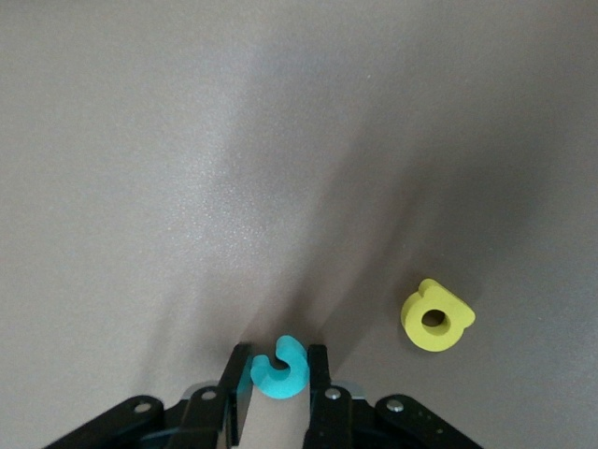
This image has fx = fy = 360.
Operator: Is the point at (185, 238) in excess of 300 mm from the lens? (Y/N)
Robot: N
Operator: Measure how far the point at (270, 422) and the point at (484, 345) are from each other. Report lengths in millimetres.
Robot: 100 mm
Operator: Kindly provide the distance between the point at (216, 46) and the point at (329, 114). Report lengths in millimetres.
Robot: 51 mm
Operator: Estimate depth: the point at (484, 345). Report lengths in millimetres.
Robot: 154 mm
